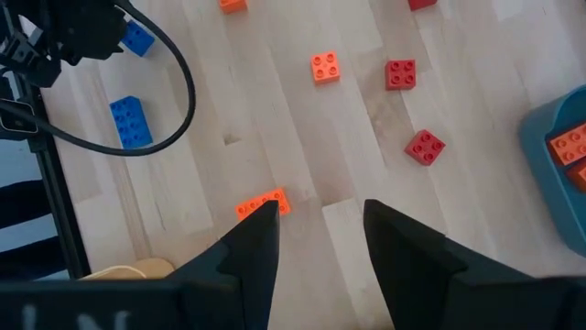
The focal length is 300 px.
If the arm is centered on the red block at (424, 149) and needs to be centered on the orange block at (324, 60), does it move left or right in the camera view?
left
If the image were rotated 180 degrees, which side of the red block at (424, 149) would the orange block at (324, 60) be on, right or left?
right
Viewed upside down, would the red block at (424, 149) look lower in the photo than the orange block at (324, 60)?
no
